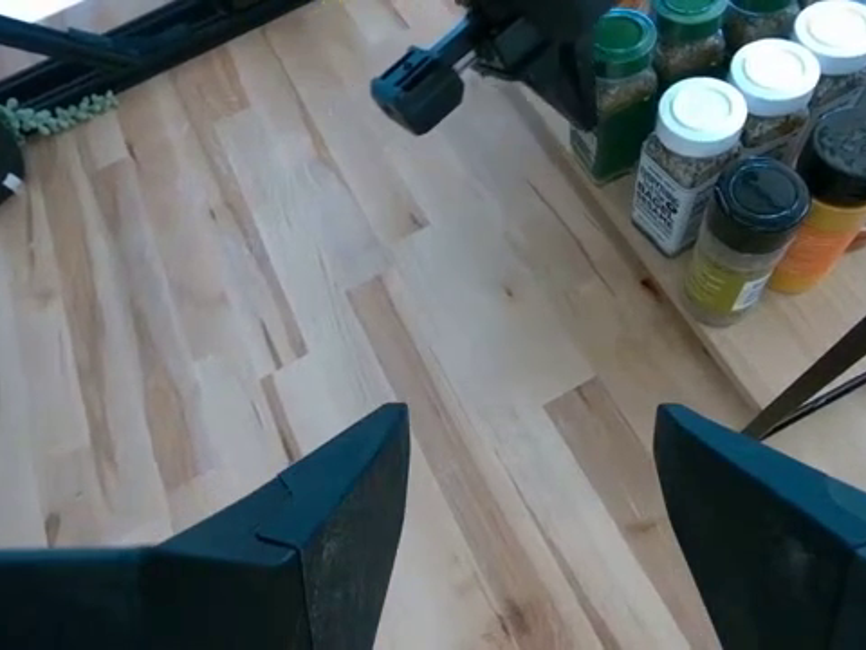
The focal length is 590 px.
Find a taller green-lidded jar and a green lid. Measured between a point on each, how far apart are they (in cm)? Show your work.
Taller green-lidded jar: pixel (691, 42), depth ≈ 33.9 cm
Green lid: pixel (623, 33), depth ≈ 33.3 cm
Difference in the image plane ≈ 4.2 cm
Depth difference = 33.9 - 33.3 = 0.6 cm
Total distance = √(difference in the image plane² + depth difference²) = √(4.2² + 0.6²) = 4.2 cm
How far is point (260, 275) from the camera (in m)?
0.484
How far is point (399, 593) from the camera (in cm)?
36.5
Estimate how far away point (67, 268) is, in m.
0.516
